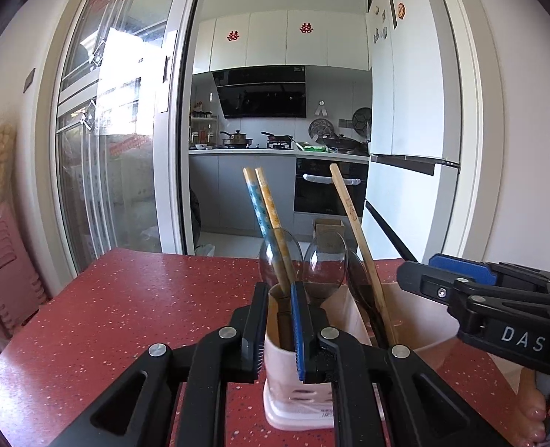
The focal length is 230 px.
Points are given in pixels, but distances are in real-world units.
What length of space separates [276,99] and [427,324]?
7.599ft

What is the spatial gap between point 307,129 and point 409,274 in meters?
2.28

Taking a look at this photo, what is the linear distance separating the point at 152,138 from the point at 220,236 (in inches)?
64.62

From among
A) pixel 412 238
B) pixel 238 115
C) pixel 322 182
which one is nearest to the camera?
pixel 412 238

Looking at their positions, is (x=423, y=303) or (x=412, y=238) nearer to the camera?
(x=423, y=303)

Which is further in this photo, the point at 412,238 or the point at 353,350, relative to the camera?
the point at 412,238

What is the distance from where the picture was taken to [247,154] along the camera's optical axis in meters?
1.85

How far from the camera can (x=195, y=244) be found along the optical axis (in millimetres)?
884

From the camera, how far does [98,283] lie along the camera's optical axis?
349 mm

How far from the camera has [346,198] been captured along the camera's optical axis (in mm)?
186

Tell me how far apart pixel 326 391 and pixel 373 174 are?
47.54 inches

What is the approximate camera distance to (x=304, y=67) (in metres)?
1.66

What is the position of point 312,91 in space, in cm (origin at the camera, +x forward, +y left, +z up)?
(201.9, -37.3, 133.5)

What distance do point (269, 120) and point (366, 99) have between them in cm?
103.6

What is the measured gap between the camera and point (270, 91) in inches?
79.27

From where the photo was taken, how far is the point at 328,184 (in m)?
1.81

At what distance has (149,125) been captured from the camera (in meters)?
0.46

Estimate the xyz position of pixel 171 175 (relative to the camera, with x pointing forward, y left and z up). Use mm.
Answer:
(476, 236, 109)

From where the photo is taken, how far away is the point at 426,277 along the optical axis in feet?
0.35

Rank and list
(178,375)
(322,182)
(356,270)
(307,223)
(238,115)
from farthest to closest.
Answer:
(238,115), (307,223), (322,182), (356,270), (178,375)

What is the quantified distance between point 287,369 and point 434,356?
10.3 cm

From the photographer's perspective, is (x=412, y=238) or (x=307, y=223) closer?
(x=412, y=238)

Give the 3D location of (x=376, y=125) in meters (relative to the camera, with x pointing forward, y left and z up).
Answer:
(1.088, -0.554, 0.545)
